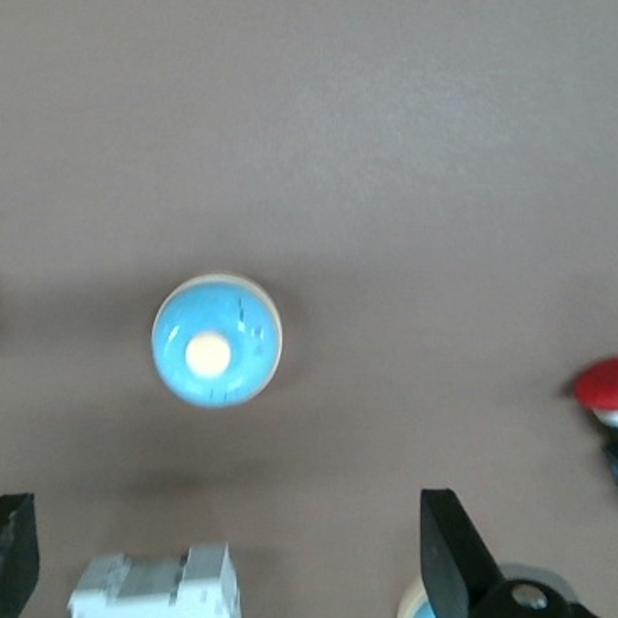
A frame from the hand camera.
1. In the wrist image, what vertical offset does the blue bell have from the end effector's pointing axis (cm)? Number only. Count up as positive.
+1.0
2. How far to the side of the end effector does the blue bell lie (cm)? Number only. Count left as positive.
+1.3
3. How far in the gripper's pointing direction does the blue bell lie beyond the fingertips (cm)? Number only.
13.2
